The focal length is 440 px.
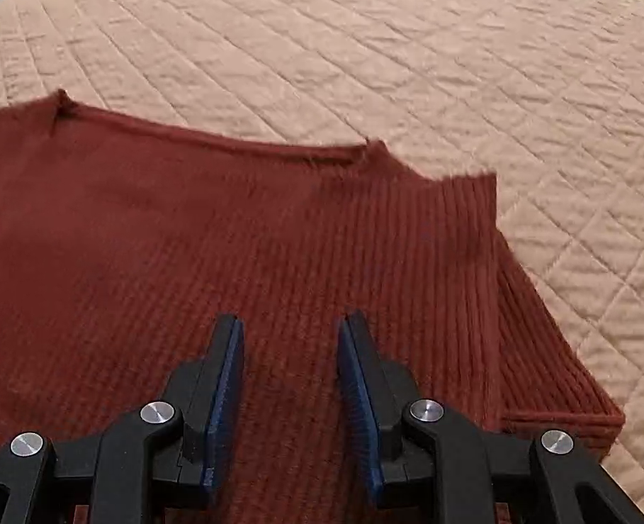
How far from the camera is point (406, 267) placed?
0.451ft

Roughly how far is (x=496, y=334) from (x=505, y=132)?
125mm

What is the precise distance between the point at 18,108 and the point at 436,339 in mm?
259

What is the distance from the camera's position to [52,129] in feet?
0.655

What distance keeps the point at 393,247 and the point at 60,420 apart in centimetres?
11.9

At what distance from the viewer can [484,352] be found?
0.118 m

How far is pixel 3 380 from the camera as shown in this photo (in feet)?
0.364

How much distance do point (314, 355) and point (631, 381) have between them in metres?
0.121

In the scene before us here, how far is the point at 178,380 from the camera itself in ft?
0.293

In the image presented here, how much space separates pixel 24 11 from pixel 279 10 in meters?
0.310

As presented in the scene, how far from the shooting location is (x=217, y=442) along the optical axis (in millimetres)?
78

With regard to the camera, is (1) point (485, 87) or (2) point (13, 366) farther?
(1) point (485, 87)

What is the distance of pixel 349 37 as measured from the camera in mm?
250

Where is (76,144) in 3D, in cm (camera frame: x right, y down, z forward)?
(-12.6, -5.9, 19.3)

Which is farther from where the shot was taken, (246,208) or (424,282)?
(246,208)

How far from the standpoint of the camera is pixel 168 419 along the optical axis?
0.251 ft

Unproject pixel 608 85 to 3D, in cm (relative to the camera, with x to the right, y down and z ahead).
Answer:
(19.3, -11.0, 22.6)

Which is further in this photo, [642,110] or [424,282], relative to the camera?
[642,110]

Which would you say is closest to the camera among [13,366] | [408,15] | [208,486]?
[208,486]

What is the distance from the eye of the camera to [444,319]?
0.413 feet

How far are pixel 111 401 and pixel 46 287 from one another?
53 millimetres

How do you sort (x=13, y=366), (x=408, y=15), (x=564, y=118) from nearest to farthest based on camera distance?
(x=13, y=366) → (x=564, y=118) → (x=408, y=15)

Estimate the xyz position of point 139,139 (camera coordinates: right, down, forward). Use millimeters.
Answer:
(-90, -60, 196)
